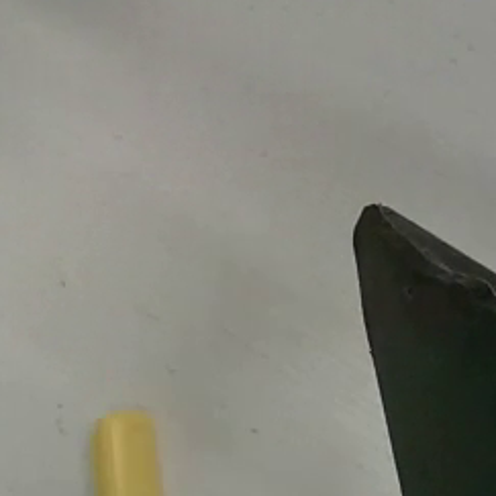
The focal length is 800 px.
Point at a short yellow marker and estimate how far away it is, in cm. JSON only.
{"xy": [127, 476], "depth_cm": 28.0}
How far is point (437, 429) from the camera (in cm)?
10.6
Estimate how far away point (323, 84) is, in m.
0.348
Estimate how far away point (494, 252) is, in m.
0.306
